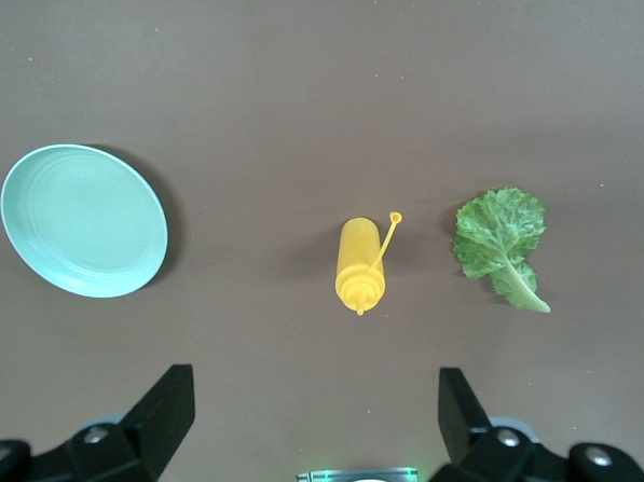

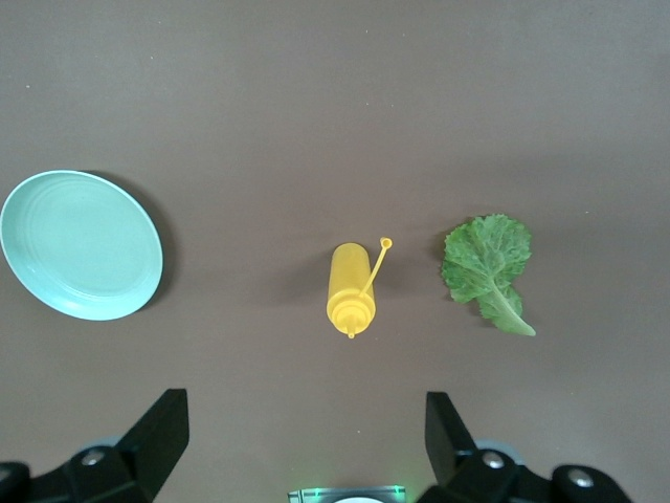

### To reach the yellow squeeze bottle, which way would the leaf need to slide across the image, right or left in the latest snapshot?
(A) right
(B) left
B

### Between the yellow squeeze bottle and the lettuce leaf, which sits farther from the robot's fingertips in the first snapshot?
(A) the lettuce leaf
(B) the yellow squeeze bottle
A

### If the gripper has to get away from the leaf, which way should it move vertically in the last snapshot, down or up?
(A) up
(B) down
B

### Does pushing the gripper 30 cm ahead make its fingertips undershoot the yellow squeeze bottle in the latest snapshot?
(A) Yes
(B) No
B

